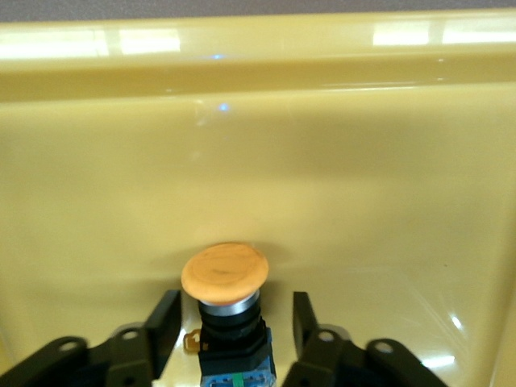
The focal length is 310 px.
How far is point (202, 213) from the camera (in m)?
0.155
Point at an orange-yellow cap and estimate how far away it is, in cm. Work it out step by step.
Position in the image: (226, 272)
Opposite edges: (181, 284), (267, 263)
Apparent size = √((267 - 181)² + (284 - 263)²) = 89 px
True size ≈ 3.9 cm
Depth = focal length × true size / apparent size = 310 × 3.9 / 89 = 13.6 cm
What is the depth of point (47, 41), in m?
0.115
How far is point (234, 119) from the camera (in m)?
0.142
